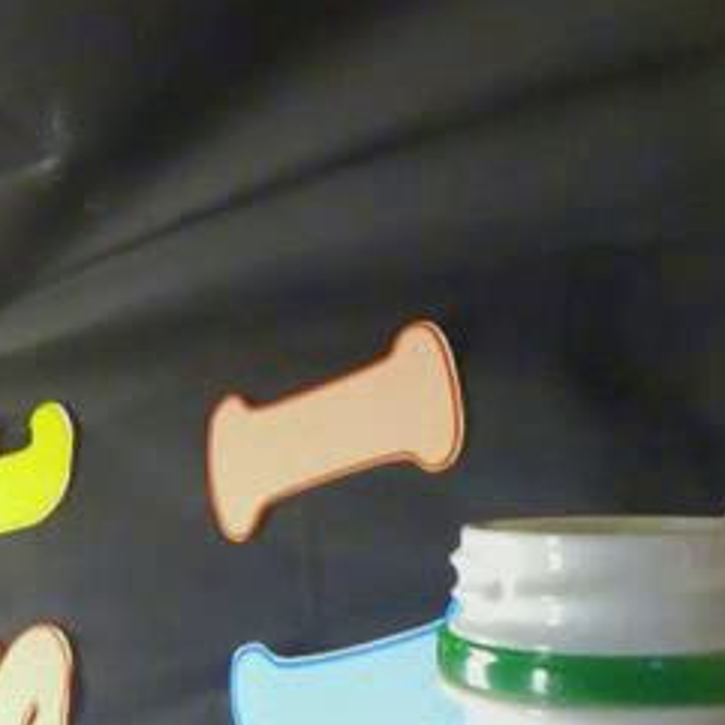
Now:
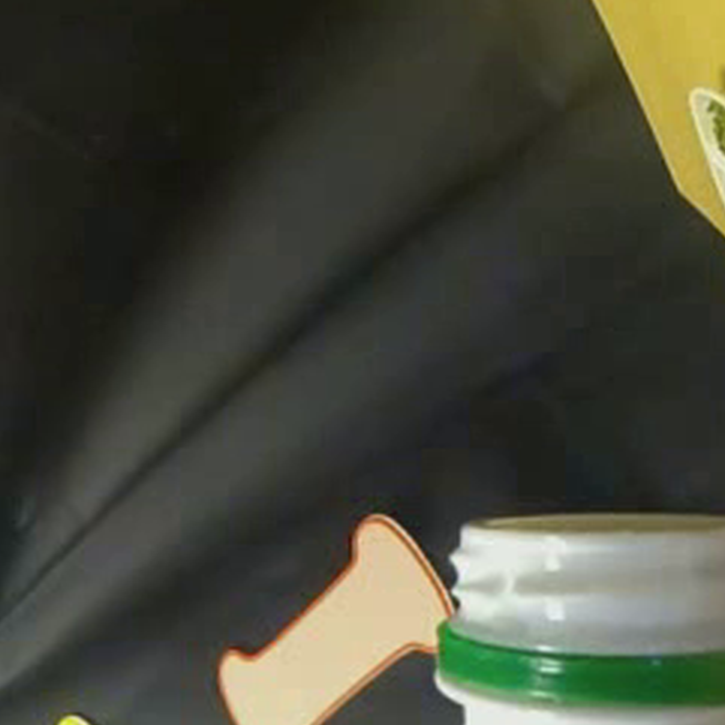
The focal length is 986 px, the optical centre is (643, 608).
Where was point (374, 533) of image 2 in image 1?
[418, 338]
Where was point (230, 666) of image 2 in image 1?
[227, 410]
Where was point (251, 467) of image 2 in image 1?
[339, 234]
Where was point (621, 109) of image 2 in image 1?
out of view
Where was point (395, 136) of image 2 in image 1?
out of view
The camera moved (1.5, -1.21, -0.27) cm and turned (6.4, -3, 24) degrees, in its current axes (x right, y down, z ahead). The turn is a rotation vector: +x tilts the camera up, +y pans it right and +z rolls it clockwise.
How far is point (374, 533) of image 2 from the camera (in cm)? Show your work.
Match in image 1: (418, 338)
Lens distortion: too large to triangulate
Depth ≈ 89.2 cm
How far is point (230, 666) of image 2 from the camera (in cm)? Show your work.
Match in image 1: (227, 410)
Lens distortion: too large to triangulate
Depth ≈ 92.4 cm
